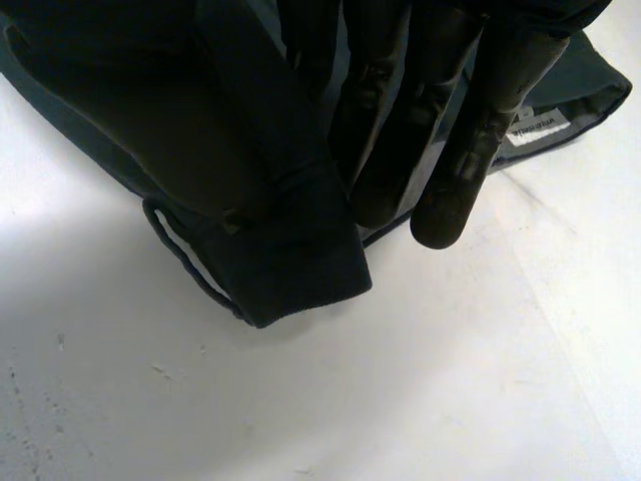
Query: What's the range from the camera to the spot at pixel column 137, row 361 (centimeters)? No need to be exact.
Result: 13 cm
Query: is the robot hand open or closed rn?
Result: Partly open, around the cloth
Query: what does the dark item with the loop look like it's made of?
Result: It looks like dark woven fabric.
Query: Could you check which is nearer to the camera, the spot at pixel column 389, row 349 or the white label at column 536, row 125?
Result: the spot at pixel column 389, row 349
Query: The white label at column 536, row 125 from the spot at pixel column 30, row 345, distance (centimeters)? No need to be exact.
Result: 31 cm
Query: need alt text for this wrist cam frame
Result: A black robotic hand over a dark garment on a scuffed white surface.
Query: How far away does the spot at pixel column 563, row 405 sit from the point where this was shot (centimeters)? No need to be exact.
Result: 21 cm
